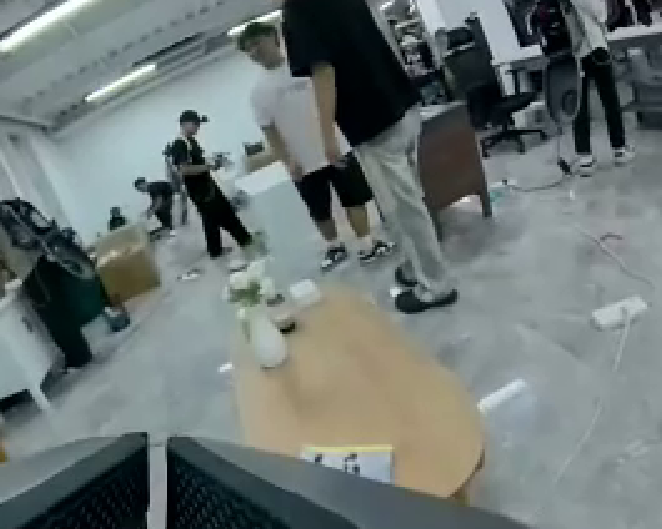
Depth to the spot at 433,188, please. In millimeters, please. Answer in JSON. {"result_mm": 2355}
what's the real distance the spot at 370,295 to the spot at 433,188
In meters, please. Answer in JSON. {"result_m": 0.751}
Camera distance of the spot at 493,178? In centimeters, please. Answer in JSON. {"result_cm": 305.0}
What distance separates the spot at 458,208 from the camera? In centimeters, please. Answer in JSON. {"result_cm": 280.5}
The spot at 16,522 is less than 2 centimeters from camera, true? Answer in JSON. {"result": false}
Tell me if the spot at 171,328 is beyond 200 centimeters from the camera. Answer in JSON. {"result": true}
